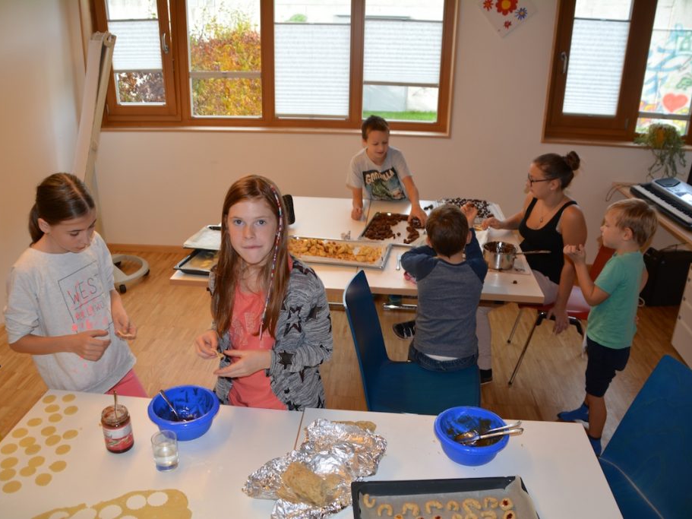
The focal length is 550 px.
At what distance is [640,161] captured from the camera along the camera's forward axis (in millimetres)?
4310

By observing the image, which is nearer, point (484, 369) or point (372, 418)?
point (372, 418)

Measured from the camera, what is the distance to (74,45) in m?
4.26

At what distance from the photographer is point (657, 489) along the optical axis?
5.24 feet

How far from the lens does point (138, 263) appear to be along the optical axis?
4.55m

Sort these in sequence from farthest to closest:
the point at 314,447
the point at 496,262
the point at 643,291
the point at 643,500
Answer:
1. the point at 643,291
2. the point at 496,262
3. the point at 643,500
4. the point at 314,447

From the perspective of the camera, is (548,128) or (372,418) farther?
(548,128)

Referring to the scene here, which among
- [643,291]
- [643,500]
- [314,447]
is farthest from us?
[643,291]

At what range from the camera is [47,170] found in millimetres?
3947

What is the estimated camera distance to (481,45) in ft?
13.6

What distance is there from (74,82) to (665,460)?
454 cm

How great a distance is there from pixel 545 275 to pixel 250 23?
9.87 ft

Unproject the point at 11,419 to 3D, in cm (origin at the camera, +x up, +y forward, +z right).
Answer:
(-78, 267, -164)

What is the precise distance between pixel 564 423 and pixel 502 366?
1.71 meters

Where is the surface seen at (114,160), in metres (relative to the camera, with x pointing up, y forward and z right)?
(0.82, 4.56, -1.93)

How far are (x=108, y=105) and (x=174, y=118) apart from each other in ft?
1.84

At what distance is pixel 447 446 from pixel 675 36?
4.14 meters

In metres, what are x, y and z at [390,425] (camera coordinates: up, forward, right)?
(-0.46, 1.55, 0.12)

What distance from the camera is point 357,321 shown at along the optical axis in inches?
80.9

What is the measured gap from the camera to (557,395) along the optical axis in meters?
3.00

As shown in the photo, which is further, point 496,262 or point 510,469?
point 496,262

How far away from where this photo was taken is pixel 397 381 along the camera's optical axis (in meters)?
2.23

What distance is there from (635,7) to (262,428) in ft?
13.8
